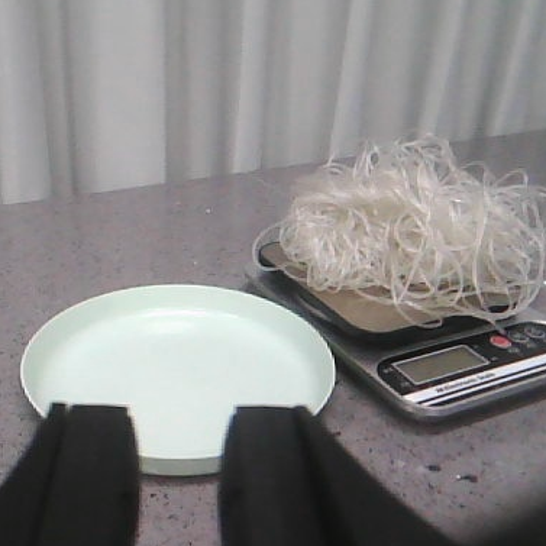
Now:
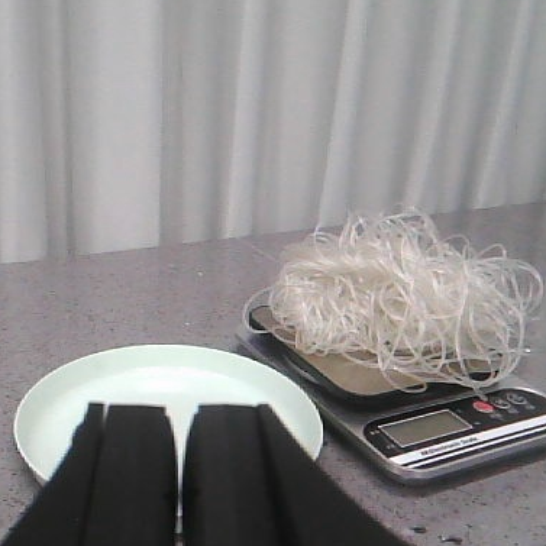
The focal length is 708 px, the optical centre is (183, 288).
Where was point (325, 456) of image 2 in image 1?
[337, 395]
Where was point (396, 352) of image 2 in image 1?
[410, 286]
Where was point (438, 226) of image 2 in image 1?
[455, 153]
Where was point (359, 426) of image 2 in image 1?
[372, 364]
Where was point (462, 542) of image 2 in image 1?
[478, 479]
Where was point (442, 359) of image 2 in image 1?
[459, 293]
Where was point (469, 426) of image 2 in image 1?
[486, 362]
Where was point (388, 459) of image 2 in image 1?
[402, 397]
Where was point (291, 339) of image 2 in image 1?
[303, 276]
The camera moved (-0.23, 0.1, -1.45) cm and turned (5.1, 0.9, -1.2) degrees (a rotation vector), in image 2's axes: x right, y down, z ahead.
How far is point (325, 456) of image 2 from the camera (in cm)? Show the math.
Same point in image 1: (337, 395)
Lens distortion: small
With the camera's turn undone = (337, 395) rotated by (-5.1, -0.9, 1.2) degrees = (325, 463)
Disparity in y = 463 - 456 = 7 px, too small to triangulate
Depth by eye ≈ 43.1 cm
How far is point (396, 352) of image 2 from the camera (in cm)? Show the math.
Same point in image 1: (410, 286)
Lens distortion: small
With the camera's turn undone = (410, 286) rotated by (-5.1, -0.9, 1.2) degrees = (398, 354)
Disparity in x = 398 - 396 = 2 px, too small to triangulate
Depth by eye ≈ 47.2 cm
